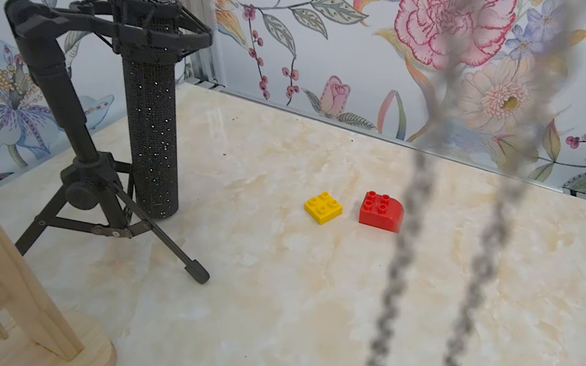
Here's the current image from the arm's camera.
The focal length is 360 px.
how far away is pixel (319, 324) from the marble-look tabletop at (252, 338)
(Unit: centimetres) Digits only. 5.5
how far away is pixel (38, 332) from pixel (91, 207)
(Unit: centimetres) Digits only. 9.1
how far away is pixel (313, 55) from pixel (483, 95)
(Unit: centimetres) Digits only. 28.0
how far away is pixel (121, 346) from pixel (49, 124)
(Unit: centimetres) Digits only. 33.2
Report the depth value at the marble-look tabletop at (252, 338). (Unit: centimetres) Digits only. 30.9
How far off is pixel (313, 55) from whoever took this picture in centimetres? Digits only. 61.6
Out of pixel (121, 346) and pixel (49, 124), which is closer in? pixel (121, 346)
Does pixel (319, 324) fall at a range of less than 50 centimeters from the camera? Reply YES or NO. YES
